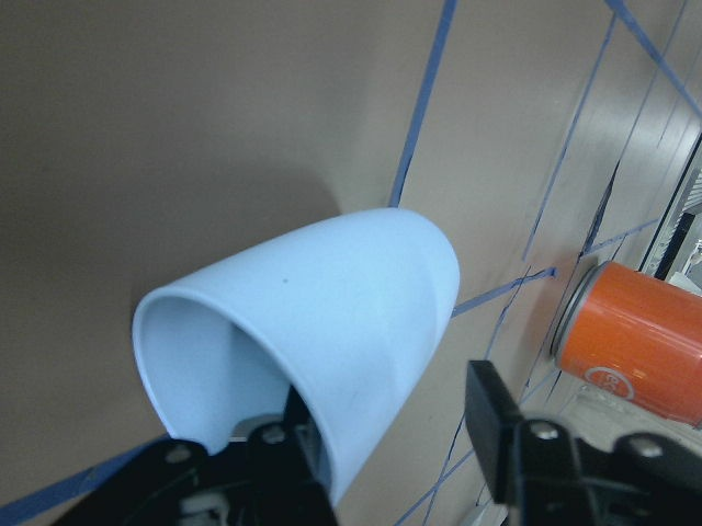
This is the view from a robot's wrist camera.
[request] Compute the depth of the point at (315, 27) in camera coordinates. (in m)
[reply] It's about 0.167 metres away.
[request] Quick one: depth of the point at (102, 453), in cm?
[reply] About 16.8 centimetres.
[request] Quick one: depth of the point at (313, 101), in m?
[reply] About 0.179 metres from the camera.
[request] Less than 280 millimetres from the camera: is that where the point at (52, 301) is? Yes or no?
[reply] yes
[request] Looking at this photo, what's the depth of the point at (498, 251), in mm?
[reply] It's about 397 millimetres away.
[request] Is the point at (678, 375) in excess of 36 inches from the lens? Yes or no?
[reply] no
